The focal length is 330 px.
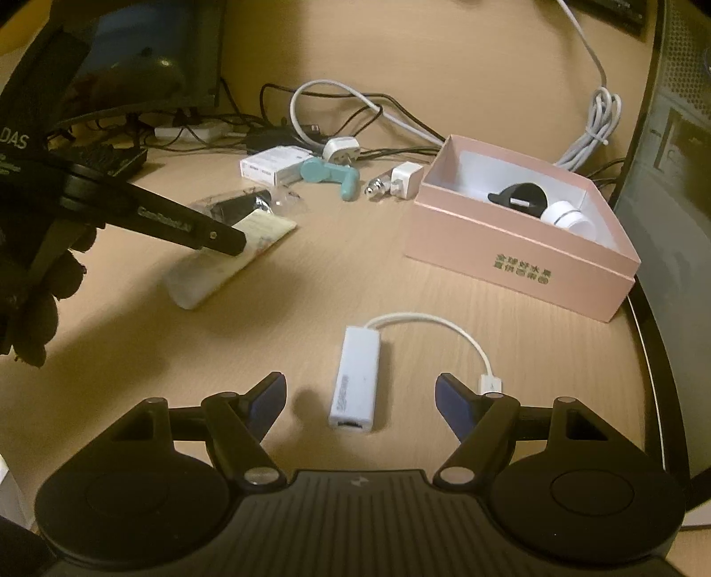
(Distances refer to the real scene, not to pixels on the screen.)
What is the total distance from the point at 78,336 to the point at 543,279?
0.357m

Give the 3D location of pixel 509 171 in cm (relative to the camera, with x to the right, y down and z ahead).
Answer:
(19.3, -15.0, 35.7)

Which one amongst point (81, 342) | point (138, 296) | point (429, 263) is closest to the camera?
point (81, 342)

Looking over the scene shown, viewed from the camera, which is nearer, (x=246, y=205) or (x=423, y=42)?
(x=246, y=205)

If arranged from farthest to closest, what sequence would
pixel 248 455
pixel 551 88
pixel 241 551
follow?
pixel 551 88, pixel 248 455, pixel 241 551

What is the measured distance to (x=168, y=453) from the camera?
5.7 centimetres

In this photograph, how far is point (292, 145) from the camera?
44.6 cm

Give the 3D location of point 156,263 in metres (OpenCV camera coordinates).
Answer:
(-0.164, -0.027, 0.252)

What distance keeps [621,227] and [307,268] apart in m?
0.282

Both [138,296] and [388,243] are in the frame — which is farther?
[388,243]

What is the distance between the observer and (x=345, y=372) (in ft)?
0.570

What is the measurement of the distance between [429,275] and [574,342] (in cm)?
12.8

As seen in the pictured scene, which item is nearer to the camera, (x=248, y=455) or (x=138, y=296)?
(x=248, y=455)

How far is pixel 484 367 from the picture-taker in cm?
19.5

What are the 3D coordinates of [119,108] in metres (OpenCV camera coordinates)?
(-0.393, -0.321, 0.409)

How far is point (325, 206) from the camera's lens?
330 mm

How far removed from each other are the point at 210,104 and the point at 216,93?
0.68 inches

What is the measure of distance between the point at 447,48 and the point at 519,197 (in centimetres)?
23.0

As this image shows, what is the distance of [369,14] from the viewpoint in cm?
35.0

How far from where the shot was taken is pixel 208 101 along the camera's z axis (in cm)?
37.0

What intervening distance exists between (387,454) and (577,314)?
0.203 metres

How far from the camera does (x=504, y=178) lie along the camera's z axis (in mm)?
363

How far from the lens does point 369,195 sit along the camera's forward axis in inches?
13.79
